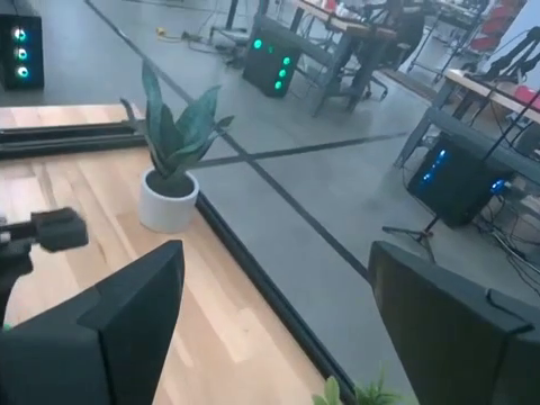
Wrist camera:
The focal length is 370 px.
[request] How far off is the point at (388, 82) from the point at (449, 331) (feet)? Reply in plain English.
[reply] 17.8 ft
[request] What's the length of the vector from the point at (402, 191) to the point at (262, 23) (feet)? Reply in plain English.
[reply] My estimate is 6.9 ft.
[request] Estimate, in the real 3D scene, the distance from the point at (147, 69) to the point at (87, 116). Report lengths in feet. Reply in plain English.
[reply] Estimated: 1.1 ft.
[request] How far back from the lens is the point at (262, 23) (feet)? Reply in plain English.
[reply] 11.8 ft.
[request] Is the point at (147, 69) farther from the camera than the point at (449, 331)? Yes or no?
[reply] yes
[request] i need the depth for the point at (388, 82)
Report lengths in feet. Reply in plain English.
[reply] 16.4 ft or so.
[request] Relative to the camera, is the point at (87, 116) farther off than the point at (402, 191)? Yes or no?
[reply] no
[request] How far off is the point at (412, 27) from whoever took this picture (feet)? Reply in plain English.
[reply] It's 13.2 ft away.
